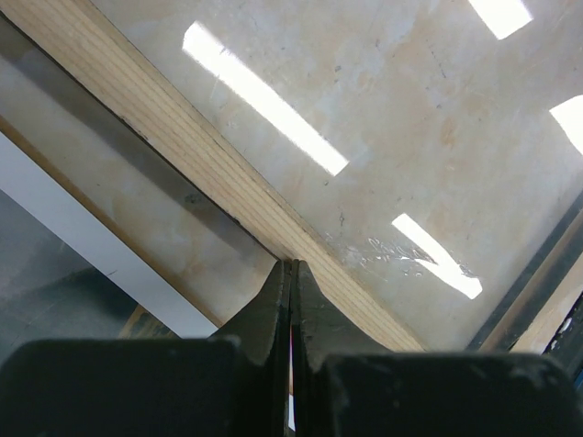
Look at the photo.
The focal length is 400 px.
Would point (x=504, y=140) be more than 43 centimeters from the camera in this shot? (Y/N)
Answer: N
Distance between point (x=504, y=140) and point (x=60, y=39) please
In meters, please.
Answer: 0.213 meters
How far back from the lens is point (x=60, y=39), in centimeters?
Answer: 10.8 centimeters
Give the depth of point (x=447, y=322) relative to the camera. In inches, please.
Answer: 9.2 inches
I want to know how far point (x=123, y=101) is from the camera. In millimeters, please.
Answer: 115 millimeters
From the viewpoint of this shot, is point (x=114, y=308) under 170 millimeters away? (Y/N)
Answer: Y
